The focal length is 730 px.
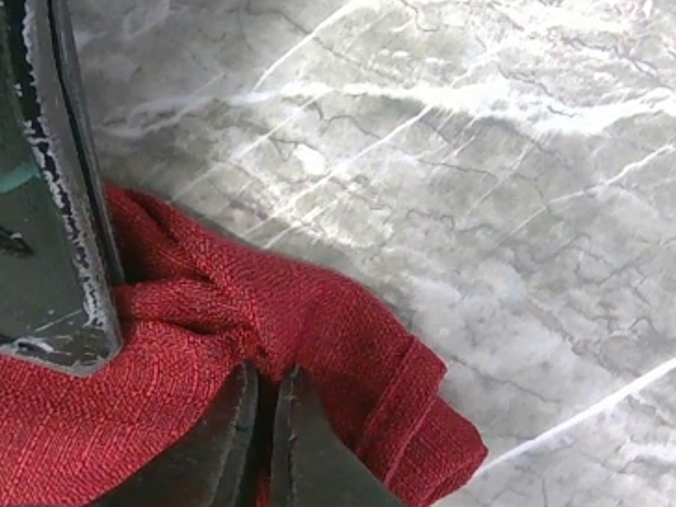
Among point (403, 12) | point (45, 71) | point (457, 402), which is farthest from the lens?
point (457, 402)

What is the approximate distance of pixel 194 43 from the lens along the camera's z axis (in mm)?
146

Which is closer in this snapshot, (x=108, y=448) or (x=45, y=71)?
(x=45, y=71)

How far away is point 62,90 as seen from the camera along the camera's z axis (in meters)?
0.10

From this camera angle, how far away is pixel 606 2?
0.15 m

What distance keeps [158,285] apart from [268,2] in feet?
0.20

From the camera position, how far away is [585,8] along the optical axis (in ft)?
0.48

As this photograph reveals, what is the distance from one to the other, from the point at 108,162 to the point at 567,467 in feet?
0.42

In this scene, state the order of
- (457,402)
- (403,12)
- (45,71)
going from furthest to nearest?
(457,402), (403,12), (45,71)

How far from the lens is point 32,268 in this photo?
0.12 m

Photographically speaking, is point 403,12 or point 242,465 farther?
point 403,12

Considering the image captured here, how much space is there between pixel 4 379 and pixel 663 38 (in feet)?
0.51

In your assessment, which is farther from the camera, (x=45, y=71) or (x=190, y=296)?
(x=190, y=296)

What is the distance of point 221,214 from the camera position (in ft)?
0.51

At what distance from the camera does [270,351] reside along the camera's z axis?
0.15m

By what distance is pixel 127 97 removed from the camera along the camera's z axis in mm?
149

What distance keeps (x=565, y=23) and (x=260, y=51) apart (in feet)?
0.20

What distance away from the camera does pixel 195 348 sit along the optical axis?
14.8 cm

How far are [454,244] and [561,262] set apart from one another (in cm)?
2.4

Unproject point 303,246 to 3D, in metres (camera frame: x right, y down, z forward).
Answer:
(-0.008, -0.001, 0.159)

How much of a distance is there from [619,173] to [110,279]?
10.5 centimetres

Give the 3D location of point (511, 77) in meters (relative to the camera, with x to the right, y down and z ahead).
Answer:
(0.034, -0.035, 0.150)

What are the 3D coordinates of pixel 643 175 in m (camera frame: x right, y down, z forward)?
(0.063, -0.016, 0.156)
